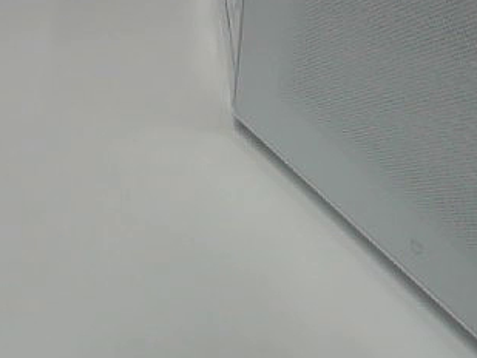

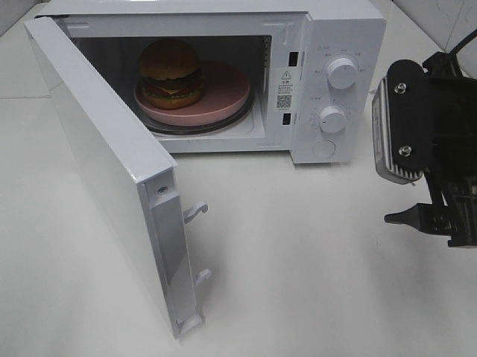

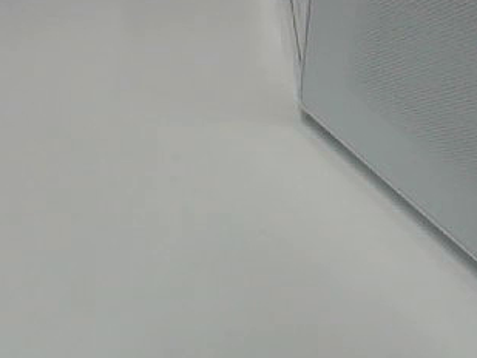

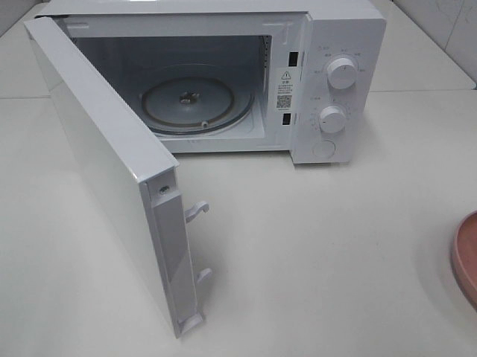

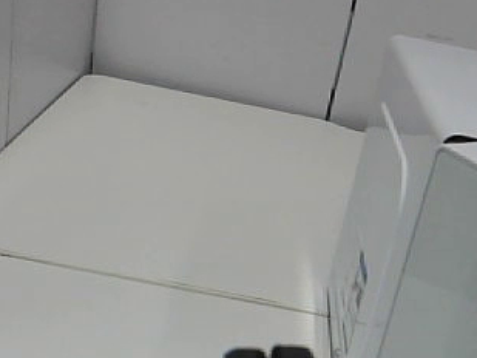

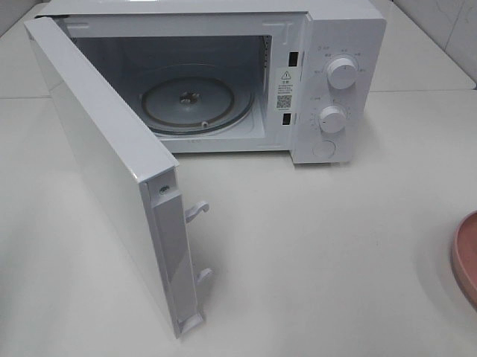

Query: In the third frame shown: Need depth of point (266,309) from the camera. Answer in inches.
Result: The depth is 15.2 in.
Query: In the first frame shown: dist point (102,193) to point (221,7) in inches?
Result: About 8.4 in, straight-line.
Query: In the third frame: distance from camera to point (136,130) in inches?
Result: Looks like 19.1 in.
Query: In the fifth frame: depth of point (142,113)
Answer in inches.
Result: Its depth is about 34.2 in.
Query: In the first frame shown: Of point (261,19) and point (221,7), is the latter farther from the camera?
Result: Yes
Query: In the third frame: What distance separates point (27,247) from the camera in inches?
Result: Depth: 16.5 in.
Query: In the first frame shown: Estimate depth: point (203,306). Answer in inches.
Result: 15.3 in or so.
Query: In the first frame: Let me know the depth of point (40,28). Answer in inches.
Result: Around 21.9 in.
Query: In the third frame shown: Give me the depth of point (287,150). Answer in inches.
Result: Looks like 18.5 in.
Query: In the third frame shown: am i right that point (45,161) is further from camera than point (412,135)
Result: Yes
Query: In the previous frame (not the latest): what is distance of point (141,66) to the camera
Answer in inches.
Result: That's 36.6 in.
